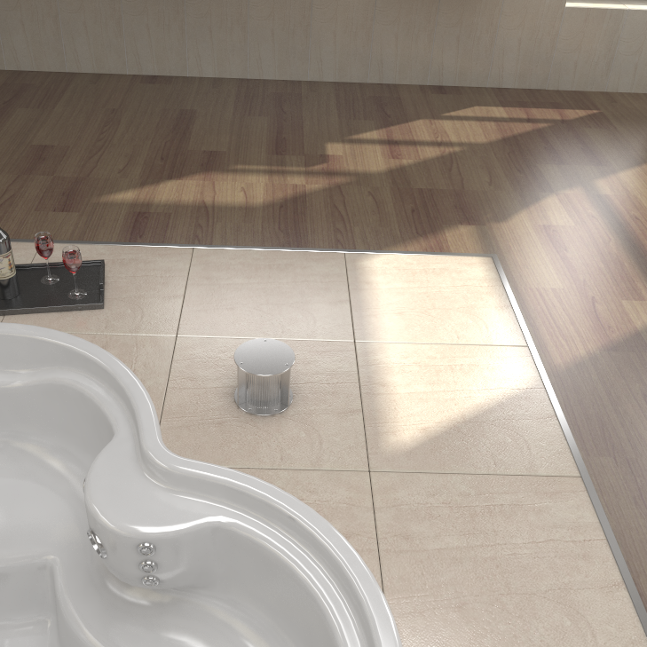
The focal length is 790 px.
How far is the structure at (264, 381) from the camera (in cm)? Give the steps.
Edges: (264, 338), (264, 415)
Real size ≈ 19.2 cm
Apparent size = 415 - 338 = 77 px
Depth = focal length × real size / apparent size = 790 × 19.2 / 77 = 197.0 cm
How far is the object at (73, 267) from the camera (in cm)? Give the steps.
Edges: (70, 245), (78, 299)
Real size ≈ 16.1 cm
Apparent size = √((78 - 70)² + (299 - 245)²) = 55 px
Depth = focal length × real size / apparent size = 790 × 16.1 / 55 = 231.3 cm
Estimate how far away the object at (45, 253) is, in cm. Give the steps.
Edges: (41, 231), (51, 285)
Real size ≈ 16.4 cm
Apparent size = √((51 - 41)² + (285 - 231)²) = 55 px
Depth = focal length × real size / apparent size = 790 × 16.4 / 55 = 235.6 cm
